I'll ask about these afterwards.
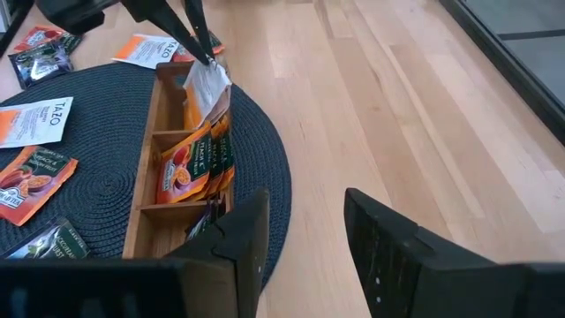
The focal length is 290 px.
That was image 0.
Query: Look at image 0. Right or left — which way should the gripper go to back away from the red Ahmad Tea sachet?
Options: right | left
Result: right
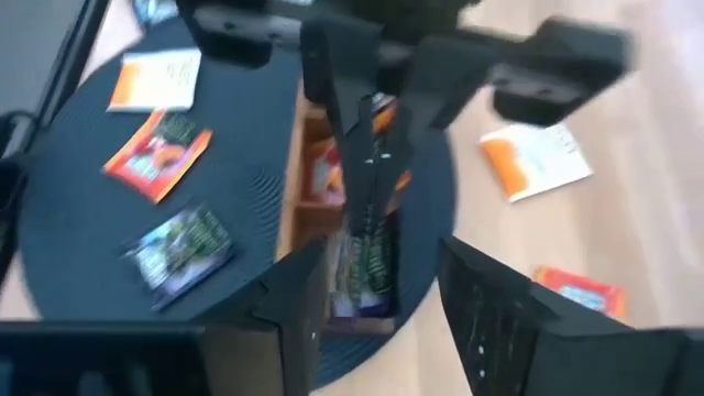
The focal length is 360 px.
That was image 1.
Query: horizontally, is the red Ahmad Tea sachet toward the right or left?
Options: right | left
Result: left
